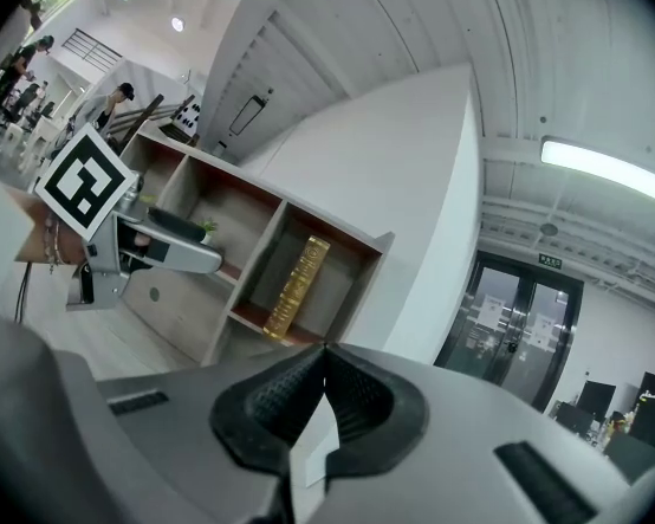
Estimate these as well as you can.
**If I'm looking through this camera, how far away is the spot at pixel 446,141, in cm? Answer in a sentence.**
In camera coordinates, the spot at pixel 446,141 has a depth of 54.5 centimeters.

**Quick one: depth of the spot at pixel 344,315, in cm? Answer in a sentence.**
The spot at pixel 344,315 appears at a camera distance of 43.2 centimeters.

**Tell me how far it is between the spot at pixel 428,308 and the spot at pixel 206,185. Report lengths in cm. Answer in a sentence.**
The 3D distance between the spot at pixel 428,308 and the spot at pixel 206,185 comes to 93.2 centimeters.

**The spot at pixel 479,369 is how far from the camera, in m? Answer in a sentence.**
From the lens, the spot at pixel 479,369 is about 1.816 meters away.

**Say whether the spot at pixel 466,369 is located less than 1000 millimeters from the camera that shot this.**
no

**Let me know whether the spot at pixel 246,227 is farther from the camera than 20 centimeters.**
yes

